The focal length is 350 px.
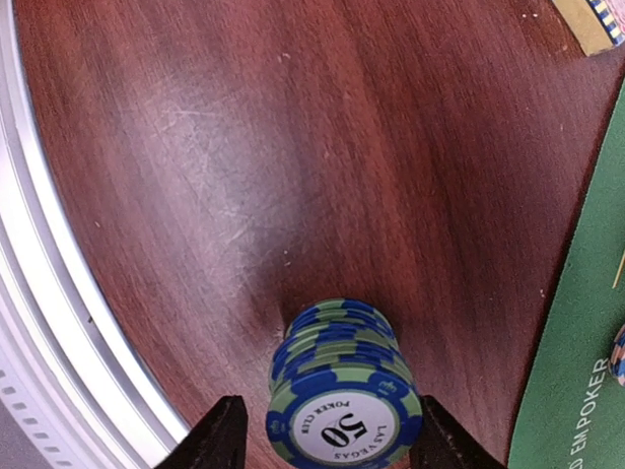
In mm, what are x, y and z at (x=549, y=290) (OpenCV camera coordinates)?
(94, 23, 113)

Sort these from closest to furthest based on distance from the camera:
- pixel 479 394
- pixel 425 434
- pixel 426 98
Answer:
pixel 425 434
pixel 426 98
pixel 479 394

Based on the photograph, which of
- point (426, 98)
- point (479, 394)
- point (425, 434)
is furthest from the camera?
point (479, 394)

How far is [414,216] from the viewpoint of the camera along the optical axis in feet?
0.357

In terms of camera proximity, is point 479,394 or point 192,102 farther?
point 479,394

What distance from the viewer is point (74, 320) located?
12.0 cm

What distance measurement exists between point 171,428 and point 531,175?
7.11 inches

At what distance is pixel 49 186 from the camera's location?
109 millimetres

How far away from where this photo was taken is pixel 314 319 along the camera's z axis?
10.7 centimetres

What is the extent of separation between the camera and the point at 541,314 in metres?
0.115

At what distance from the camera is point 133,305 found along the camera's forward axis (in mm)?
118

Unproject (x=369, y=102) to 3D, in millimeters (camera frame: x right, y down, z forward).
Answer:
(18, -41, 102)

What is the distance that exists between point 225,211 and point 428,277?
0.072m

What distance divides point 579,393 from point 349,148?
0.528 ft

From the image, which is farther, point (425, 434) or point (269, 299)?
point (269, 299)

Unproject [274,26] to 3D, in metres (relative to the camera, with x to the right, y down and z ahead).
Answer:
(-0.013, -0.067, 0.097)

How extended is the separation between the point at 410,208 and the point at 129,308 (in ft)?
0.358

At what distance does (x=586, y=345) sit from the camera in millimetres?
116

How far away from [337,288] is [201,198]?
0.054m

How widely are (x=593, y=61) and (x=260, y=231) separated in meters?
0.147

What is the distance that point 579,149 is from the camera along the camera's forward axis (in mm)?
101

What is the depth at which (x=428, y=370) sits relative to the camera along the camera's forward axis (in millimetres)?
121

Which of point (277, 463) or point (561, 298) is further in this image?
point (277, 463)
